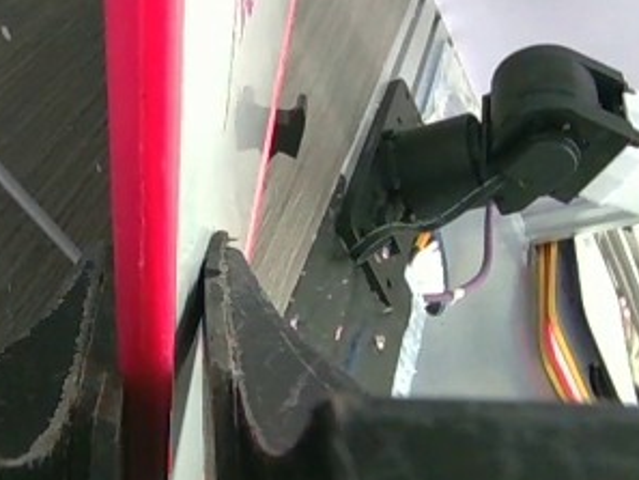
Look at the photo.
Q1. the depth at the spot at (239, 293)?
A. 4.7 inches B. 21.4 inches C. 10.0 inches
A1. A

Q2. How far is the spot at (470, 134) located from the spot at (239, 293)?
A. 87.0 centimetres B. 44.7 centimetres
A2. B

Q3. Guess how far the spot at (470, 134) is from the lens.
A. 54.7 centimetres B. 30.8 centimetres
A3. A

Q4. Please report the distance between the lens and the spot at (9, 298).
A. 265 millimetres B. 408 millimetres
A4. A

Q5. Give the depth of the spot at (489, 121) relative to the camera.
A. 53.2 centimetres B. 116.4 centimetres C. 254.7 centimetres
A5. A

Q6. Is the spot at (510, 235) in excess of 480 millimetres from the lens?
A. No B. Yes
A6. B

